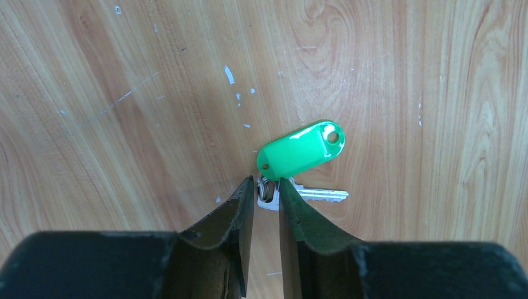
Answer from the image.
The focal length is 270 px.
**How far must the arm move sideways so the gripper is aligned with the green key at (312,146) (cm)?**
From here, 2.4 cm right.

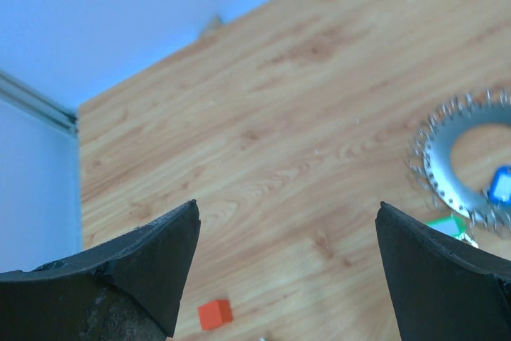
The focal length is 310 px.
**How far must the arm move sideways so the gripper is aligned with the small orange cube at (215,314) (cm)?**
From here, 7.8 cm left.

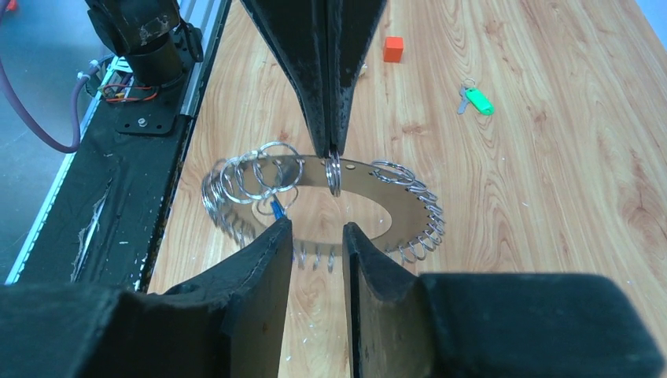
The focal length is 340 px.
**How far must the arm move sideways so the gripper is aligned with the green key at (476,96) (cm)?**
From here, 20.9 cm right.

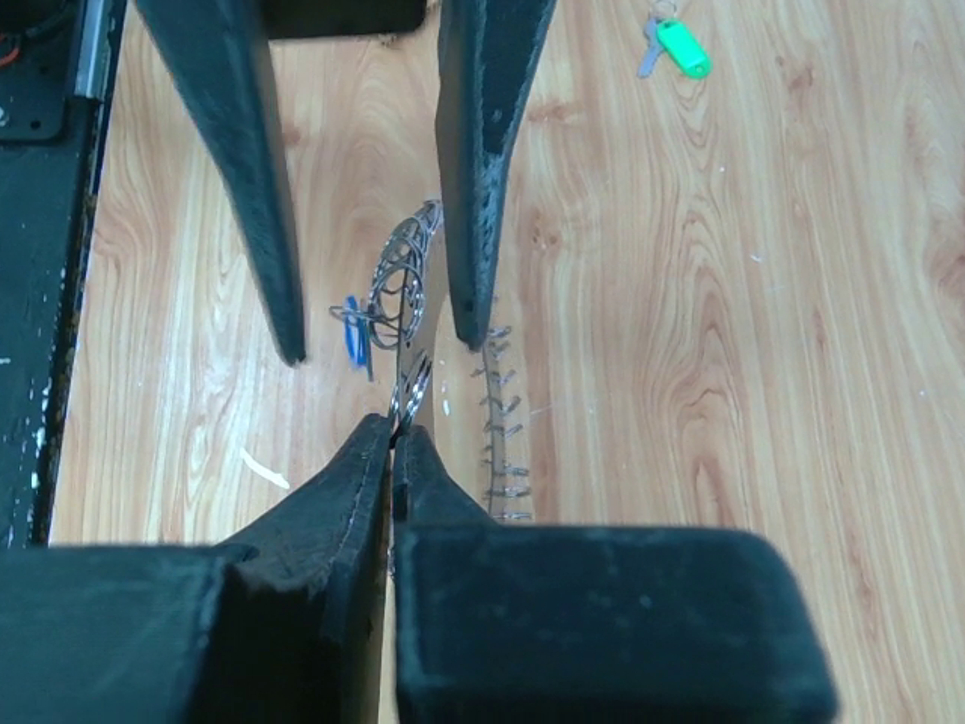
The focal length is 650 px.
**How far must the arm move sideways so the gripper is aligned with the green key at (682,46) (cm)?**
From here, 18.5 cm right.

